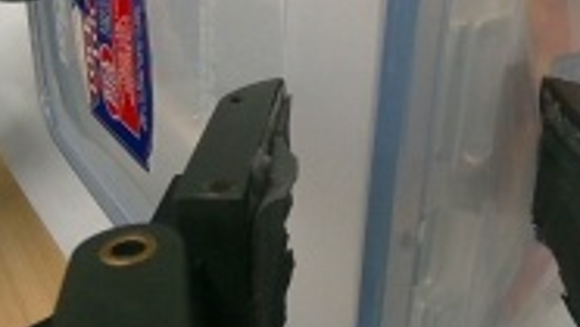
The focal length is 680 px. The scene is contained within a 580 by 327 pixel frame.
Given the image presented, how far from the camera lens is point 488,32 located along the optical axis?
85mm

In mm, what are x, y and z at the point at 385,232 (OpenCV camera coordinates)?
(13, 9, 90)

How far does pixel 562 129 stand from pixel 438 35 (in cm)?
2.2

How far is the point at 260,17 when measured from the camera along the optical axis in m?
0.12

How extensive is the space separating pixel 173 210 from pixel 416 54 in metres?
0.03

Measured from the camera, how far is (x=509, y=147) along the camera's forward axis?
9.9 cm

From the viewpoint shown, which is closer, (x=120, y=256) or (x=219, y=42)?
(x=120, y=256)

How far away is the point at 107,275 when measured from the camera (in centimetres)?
6.7

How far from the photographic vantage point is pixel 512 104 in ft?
0.31

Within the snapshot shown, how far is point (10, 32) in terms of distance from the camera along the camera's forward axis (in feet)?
1.43

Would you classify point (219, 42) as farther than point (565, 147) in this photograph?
Yes

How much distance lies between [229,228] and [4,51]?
398mm

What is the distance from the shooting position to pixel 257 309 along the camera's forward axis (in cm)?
7.6

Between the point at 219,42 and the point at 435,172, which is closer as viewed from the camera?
the point at 435,172

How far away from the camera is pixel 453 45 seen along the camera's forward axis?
0.267 ft

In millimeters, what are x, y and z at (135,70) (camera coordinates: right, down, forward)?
(-44, -27, 198)

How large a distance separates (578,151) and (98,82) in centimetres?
17.4

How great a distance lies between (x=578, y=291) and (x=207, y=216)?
0.05 meters

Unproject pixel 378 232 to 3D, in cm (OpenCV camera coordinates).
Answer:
(1.2, 0.9, 9.1)

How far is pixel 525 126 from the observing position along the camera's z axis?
102 millimetres
